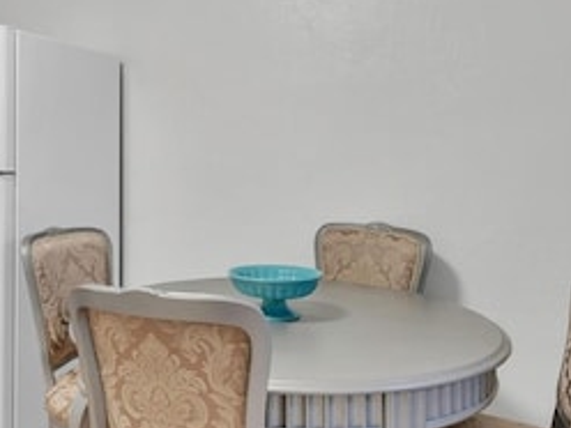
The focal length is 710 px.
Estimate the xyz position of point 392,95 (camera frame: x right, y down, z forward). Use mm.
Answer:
(390, -455, 2745)

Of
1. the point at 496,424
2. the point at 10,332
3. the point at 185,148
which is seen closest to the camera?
the point at 496,424

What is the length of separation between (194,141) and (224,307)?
1841 millimetres

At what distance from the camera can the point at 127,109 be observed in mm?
3139

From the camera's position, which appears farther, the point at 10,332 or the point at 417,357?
the point at 10,332

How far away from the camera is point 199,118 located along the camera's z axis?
3.02 meters

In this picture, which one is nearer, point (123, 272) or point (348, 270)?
point (348, 270)

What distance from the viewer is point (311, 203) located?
114 inches

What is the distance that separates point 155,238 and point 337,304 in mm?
1211

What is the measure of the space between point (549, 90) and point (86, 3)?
200 centimetres

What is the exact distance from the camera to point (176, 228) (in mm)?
3101

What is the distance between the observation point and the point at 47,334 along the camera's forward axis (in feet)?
7.43

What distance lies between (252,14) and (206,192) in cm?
78

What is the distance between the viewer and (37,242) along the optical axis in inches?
89.2

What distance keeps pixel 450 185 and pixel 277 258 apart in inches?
29.0

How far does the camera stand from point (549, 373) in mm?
2704

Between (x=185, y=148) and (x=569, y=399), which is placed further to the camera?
(x=185, y=148)

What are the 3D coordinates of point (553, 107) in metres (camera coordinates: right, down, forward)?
(0.90, -0.38, 2.58)

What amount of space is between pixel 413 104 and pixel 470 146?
9.9 inches

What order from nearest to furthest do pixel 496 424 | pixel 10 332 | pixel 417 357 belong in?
pixel 417 357 → pixel 496 424 → pixel 10 332

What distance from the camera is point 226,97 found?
117 inches

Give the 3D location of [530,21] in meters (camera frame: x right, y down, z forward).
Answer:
(0.83, -0.68, 2.58)

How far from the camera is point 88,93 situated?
2.87m
